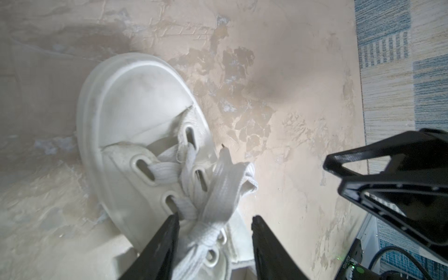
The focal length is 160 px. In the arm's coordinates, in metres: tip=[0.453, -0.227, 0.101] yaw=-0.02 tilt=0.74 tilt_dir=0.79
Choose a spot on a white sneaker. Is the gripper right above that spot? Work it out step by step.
White sneaker: at (156, 171)
Where the gripper would land: (209, 222)
Error right in the image: about -0.027 m
Error up in the image: about 0.028 m
Image right, in the arm's axes = (cos(yaw), sin(yaw)) = (cos(-0.02), sin(-0.02)) = (1.000, -0.020)
Image up, in the arm's axes = (-sin(yaw), cos(yaw)) = (0.020, 1.000)
Move = error right * image right + error up * image up = -0.027 * (1.000, -0.020) + 0.028 * (0.020, 1.000) = (-0.026, 0.029) m
Target = tip + move = (0.453, -0.227) + (-0.026, 0.029) = (0.427, -0.198) m
Distance to move = sqrt((-0.026)^2 + 0.029^2) = 0.039 m
Lined up (within 0.02 m)? 0.039 >= 0.02, so no
